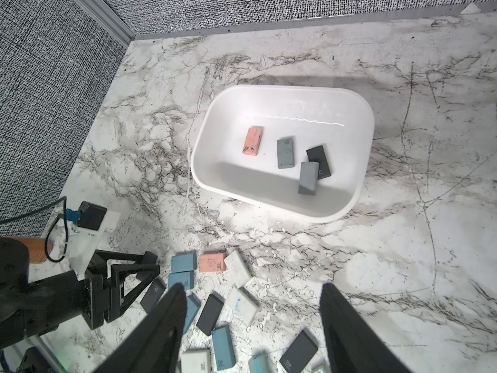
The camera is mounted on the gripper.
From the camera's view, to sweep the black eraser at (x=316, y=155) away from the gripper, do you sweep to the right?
Yes.
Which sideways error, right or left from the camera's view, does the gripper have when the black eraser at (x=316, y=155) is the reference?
Left.
